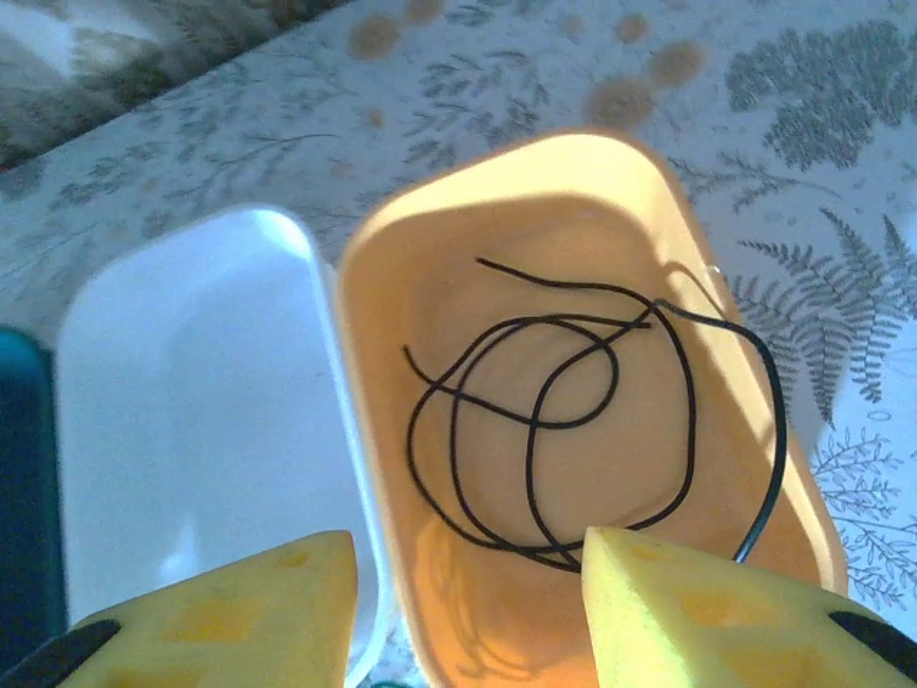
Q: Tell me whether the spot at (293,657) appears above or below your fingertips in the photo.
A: Below
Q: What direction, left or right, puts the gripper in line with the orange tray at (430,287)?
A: Left
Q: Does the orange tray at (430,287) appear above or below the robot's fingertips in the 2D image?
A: Above
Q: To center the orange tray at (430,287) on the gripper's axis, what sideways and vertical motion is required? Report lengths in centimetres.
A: Left 1.8 centimetres; down 3.5 centimetres
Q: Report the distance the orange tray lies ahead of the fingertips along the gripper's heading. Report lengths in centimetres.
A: 23.5 centimetres
